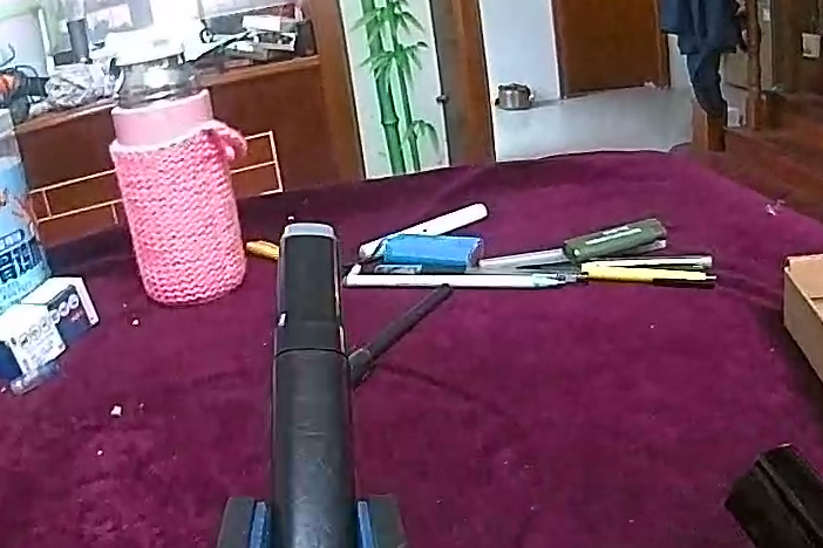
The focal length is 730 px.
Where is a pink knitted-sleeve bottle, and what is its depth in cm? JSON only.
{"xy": [175, 205], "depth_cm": 46.8}
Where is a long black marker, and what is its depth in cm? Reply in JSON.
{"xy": [306, 404], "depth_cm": 12.9}
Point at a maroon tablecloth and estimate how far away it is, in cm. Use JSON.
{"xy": [579, 404], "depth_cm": 32.6}
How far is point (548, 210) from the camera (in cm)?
56.3
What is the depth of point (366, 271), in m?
0.497
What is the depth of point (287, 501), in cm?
11.7
